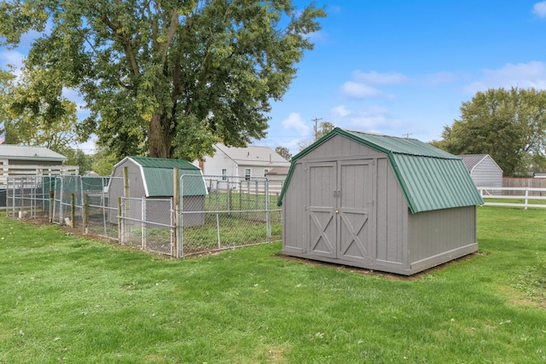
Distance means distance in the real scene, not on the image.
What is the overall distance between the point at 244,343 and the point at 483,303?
132 inches

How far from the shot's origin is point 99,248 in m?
9.18

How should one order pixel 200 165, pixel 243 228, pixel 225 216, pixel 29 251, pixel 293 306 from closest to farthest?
pixel 293 306 → pixel 29 251 → pixel 243 228 → pixel 225 216 → pixel 200 165

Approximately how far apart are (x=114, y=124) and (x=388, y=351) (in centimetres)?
1546

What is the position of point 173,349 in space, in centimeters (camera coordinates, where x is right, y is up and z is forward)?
(-103, -174, 375)

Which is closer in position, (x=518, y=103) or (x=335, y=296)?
(x=335, y=296)

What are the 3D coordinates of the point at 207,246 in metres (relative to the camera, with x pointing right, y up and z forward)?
(-1.68, -1.67, 9.32)

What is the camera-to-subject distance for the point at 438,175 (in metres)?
7.53

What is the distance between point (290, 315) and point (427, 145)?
6178 millimetres

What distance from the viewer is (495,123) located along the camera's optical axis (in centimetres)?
3844

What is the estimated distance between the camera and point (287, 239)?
8.23m

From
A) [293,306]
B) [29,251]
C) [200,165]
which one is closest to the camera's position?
[293,306]

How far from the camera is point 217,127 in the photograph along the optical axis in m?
16.5

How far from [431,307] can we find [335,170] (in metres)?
3.22

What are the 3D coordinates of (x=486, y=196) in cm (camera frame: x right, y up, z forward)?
(1150, -78, 1945)

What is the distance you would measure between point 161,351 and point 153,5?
15.5 m

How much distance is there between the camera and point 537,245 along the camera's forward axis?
9.07 metres

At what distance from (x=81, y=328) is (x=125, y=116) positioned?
11138mm

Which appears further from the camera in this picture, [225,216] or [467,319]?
[225,216]

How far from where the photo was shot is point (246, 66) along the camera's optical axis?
15.7 metres

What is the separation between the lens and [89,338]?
403 centimetres

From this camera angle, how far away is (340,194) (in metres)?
7.18

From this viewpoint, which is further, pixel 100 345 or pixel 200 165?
pixel 200 165
